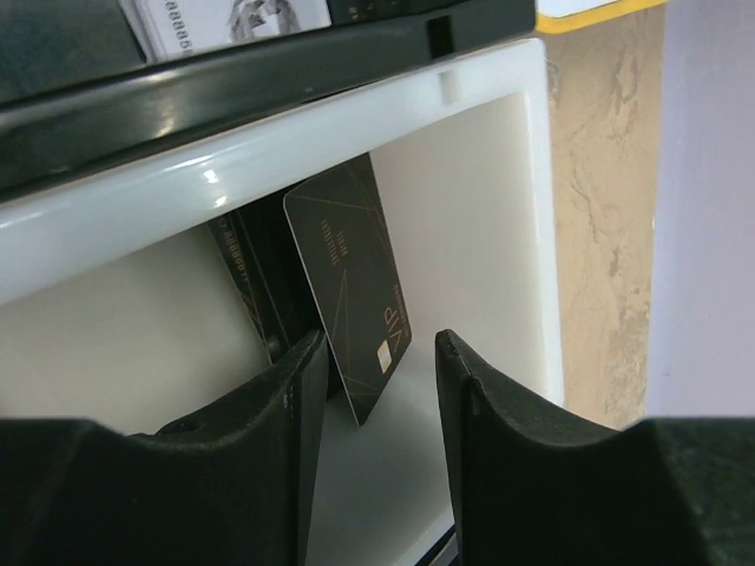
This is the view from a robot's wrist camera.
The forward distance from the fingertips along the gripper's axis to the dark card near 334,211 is 3.3 cm.
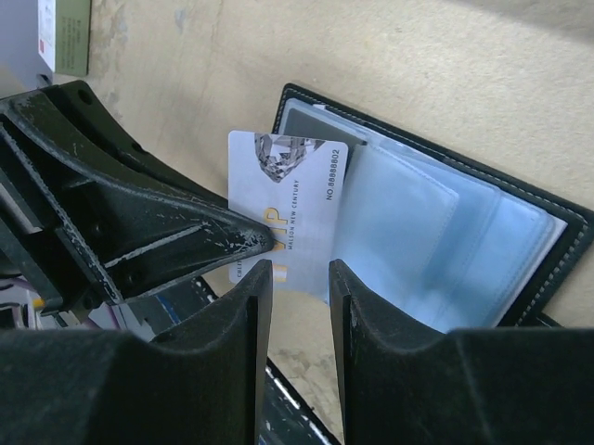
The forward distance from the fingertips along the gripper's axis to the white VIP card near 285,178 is 4.4 cm.
